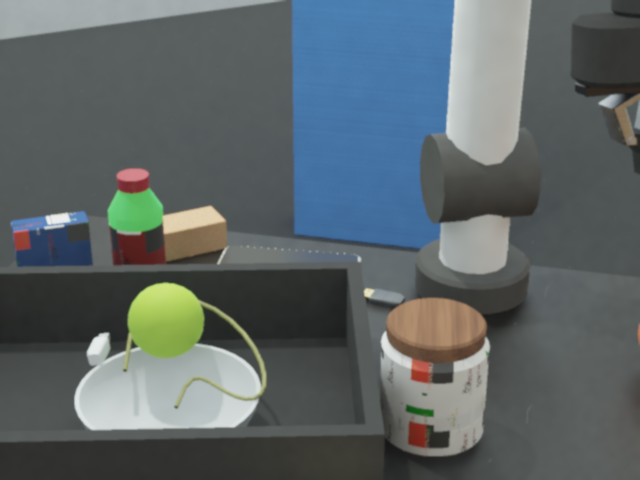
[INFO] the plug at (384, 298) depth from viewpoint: 111.3 cm
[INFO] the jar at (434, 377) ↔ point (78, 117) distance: 259.9 cm
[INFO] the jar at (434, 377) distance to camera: 86.1 cm
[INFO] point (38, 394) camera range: 97.3 cm
